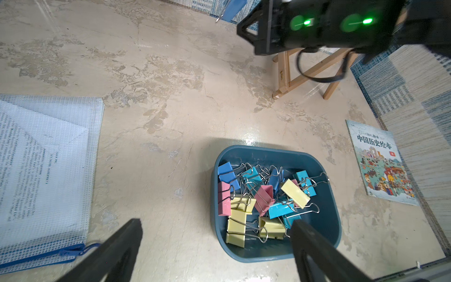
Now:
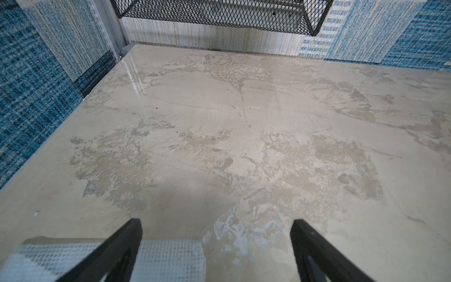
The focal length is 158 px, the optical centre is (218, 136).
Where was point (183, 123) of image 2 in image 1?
[90, 42]
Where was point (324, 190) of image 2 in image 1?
[174, 84]
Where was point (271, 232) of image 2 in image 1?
[141, 97]
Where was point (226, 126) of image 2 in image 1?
[123, 48]
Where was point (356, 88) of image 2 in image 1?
[217, 37]
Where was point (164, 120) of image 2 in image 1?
[75, 38]
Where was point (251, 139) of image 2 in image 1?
[139, 57]
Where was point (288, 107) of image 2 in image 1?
[168, 42]
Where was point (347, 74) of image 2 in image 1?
[217, 28]
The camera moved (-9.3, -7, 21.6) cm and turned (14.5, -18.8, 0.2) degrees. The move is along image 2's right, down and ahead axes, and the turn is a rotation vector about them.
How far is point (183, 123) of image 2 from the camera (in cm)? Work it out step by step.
Same point in image 1: (90, 42)
Lens distortion: small, but non-square pixels can throw off triangulation
Depth by eye ≈ 22.5 cm
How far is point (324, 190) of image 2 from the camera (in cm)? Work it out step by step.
Same point in image 1: (174, 84)
Lens distortion: small
Corrected for the turn = (174, 84) rotated by (-14.5, 18.8, -0.2) degrees = (228, 127)
Disparity in x = 228 − 324 = -96 px
Pixels from centre = 228 − 218 = 10 px
Depth = (focal length × move right − pixels from centre × move ahead) / disparity = (158 × (-9.3) − 10 × 21.6) / (-96) = (-1469.4 − 216) / (-96) = -1685.4 / (-96) = 17.6 cm
